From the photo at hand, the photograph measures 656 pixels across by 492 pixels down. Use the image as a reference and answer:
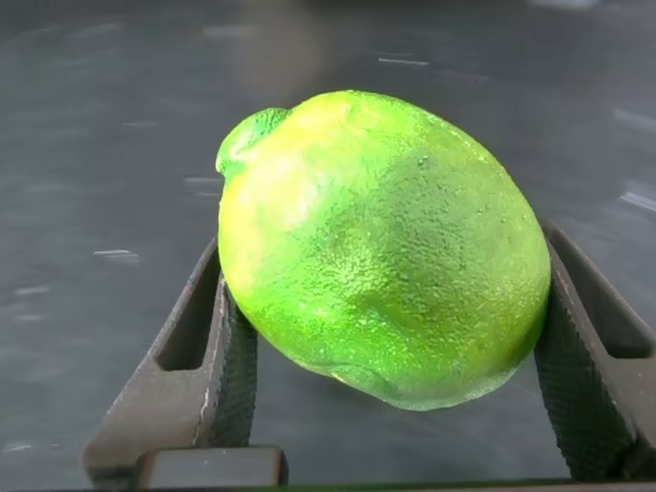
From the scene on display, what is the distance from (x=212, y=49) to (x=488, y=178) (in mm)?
112

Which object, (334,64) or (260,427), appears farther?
(260,427)

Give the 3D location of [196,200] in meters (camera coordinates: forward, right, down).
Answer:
(0.166, -0.049, -0.017)

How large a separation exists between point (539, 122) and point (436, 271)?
12.4 centimetres

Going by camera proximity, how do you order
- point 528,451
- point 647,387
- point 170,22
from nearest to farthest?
point 647,387
point 170,22
point 528,451

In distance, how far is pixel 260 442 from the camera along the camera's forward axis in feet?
0.671

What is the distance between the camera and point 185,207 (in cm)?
16.6

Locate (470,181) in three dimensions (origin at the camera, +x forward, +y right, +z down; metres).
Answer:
(0.077, 0.025, -0.011)

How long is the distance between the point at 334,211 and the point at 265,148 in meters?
0.018

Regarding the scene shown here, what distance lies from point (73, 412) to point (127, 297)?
6.0cm

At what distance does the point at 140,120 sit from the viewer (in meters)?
0.155

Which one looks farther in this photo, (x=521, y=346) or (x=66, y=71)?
(x=66, y=71)

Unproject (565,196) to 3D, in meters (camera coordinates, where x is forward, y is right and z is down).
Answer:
(0.178, 0.099, -0.021)

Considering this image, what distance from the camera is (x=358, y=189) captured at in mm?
73

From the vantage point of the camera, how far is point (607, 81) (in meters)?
0.164

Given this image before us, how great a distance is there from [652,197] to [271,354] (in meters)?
0.177

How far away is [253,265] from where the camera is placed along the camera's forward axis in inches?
3.16

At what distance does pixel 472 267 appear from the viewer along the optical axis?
76 mm

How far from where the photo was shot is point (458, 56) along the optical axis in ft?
0.515

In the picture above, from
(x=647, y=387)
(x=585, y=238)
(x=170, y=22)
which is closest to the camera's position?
(x=647, y=387)

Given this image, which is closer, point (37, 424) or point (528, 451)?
point (37, 424)

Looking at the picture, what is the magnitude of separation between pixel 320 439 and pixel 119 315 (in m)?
0.106

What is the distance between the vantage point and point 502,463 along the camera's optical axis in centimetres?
22.4
